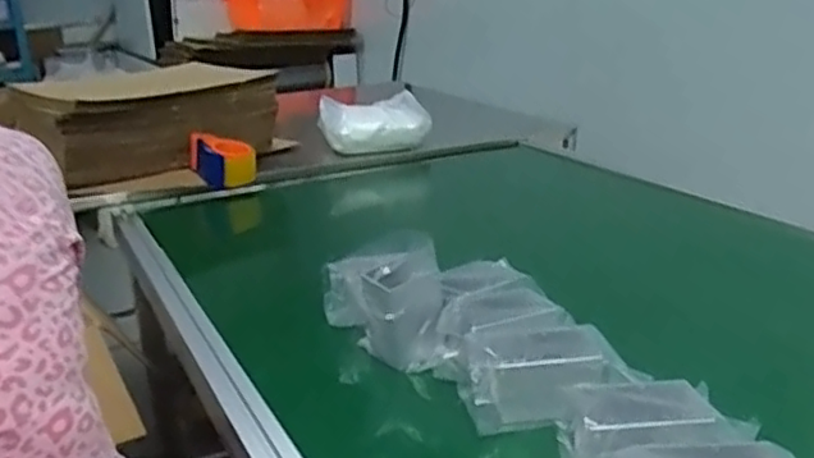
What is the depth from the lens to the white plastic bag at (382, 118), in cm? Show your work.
Edge pixels: (318, 126), (431, 118)
Physical size parallel to the image plane ≈ 24.9 cm
Size in the image = √((431 − 318)² + (126 − 118)²) = 113 px
Focal length ≈ 800 px
Depth = focal length × physical size / size in the image = 800 × 24.9 / 113 = 176.3 cm
